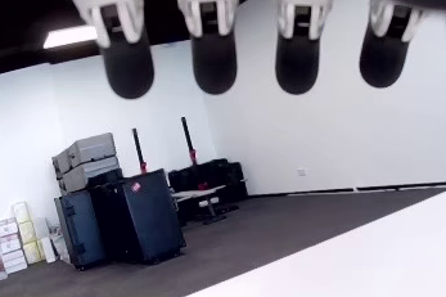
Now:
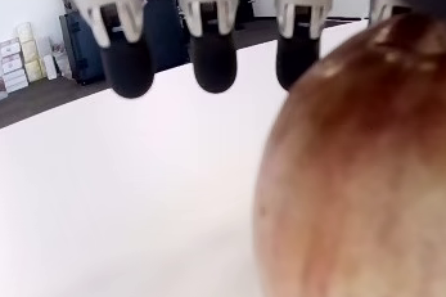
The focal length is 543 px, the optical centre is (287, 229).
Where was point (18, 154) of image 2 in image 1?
out of view
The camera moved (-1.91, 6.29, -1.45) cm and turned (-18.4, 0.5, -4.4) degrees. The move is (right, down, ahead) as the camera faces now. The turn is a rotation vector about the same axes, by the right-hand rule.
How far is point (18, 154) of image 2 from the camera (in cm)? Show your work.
In image 1: out of view, so can't triangulate
Depth ≈ 34.0 cm
